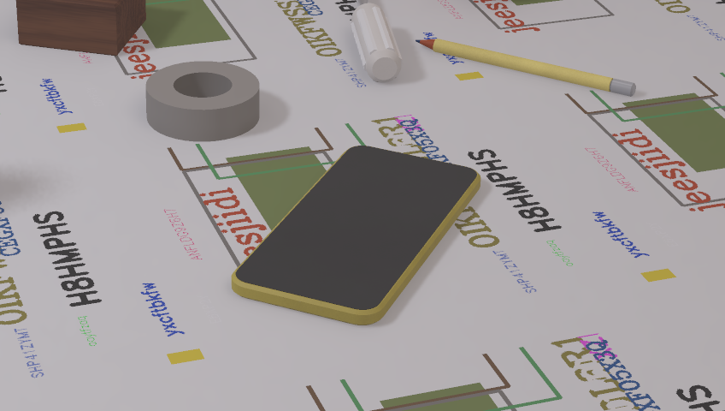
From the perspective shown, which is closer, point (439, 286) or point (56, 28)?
point (439, 286)

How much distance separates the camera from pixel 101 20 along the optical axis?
1.088 meters

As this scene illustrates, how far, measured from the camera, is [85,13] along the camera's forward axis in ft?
3.569

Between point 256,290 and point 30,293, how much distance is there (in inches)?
4.11

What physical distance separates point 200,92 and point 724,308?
1.076ft

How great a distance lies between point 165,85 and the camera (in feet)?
3.351

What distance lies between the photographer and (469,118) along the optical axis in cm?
104.0

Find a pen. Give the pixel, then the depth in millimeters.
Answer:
(530, 66), 1088 millimeters

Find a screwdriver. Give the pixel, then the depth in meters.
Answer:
(375, 42), 1.076 meters

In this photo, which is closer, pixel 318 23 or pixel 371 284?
pixel 371 284

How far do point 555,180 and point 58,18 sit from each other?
31.5cm

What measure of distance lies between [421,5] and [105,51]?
206 mm

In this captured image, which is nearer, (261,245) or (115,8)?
(261,245)

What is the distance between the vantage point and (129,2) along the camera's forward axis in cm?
110.6

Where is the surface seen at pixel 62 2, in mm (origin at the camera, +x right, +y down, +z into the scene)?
(-173, -117, 1088)

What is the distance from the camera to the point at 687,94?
3.526 ft

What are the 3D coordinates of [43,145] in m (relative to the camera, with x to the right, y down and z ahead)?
(-0.169, -0.031, 0.996)

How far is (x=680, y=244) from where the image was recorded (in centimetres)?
92.4

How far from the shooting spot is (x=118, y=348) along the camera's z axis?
0.829m
